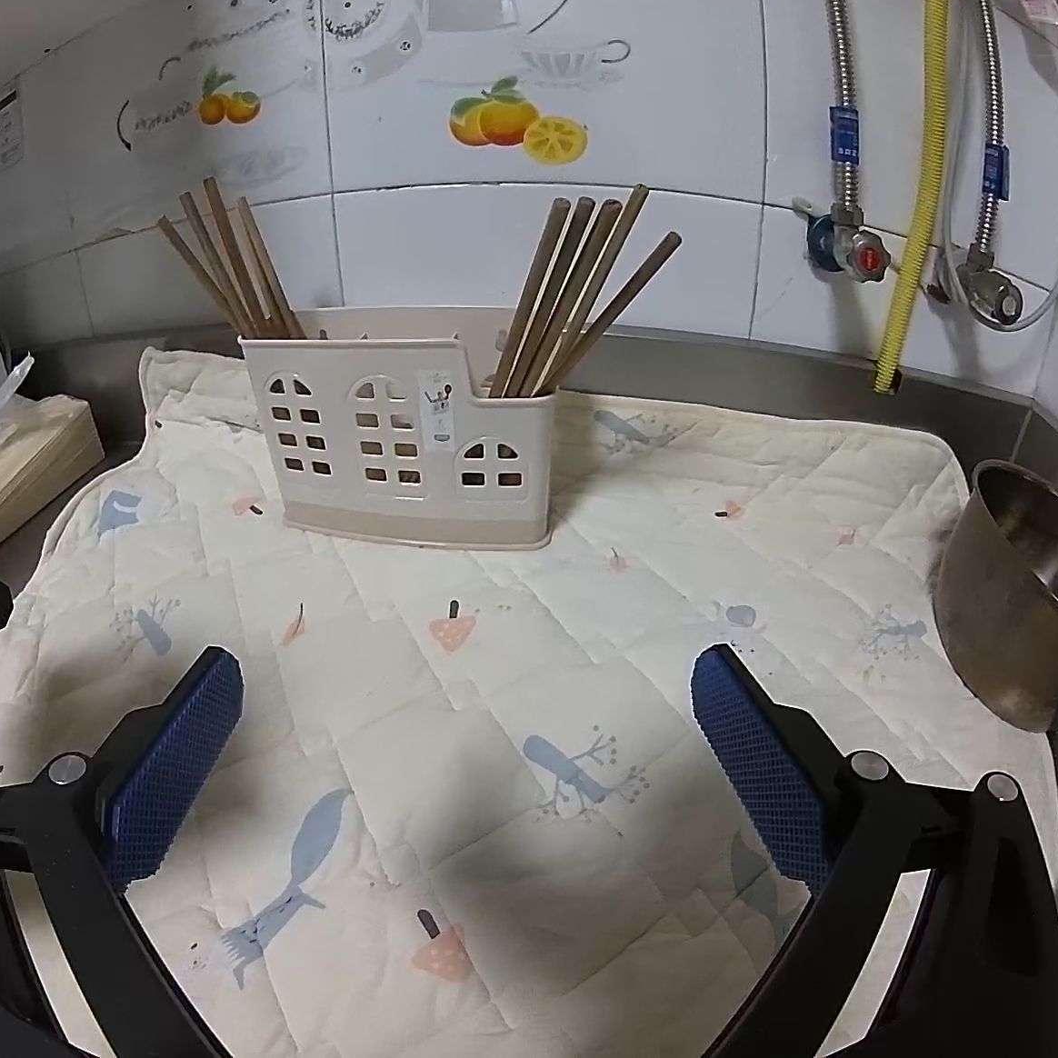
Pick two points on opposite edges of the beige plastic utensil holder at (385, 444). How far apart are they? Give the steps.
Actual size ≈ 15.6 cm
Edges: (397, 308), (397, 542)
Apparent size = 542 - 308 = 234 px
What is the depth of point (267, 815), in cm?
21.1
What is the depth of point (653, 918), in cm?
16.4
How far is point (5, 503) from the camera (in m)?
0.397
